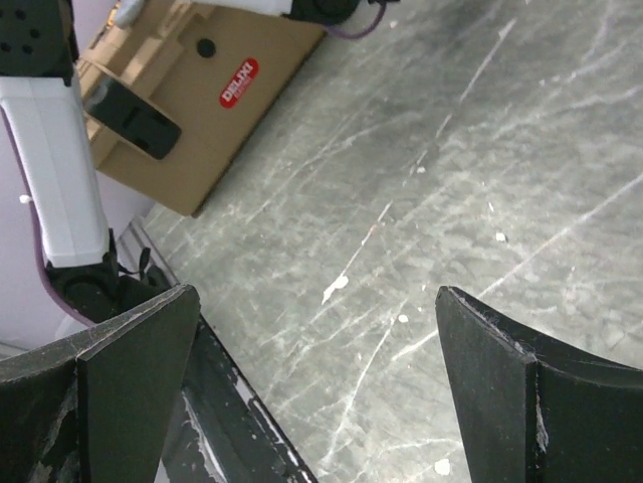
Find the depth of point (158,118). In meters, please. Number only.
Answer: 0.549
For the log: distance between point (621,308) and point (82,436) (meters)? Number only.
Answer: 0.270
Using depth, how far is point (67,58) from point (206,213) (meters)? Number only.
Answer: 0.310
